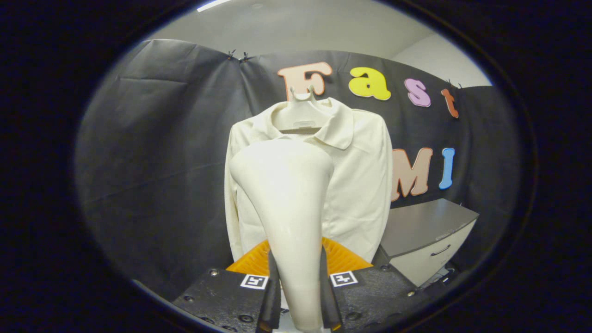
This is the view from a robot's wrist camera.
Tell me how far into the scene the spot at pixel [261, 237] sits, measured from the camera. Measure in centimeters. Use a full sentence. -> The estimated depth of the spot at pixel [261, 237] from the camera is 34.5 centimeters.
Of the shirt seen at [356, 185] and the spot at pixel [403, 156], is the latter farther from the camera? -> yes
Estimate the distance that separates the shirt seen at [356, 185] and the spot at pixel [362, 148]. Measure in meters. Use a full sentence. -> The shirt seen at [356, 185] and the spot at pixel [362, 148] are 0.092 meters apart.
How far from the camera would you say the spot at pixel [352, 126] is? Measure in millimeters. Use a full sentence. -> In camera coordinates, the spot at pixel [352, 126] has a depth of 310 millimeters.
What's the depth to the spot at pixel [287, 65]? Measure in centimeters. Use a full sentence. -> The distance from the camera to the spot at pixel [287, 65] is 62.9 centimeters.
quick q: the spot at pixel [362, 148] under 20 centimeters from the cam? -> no
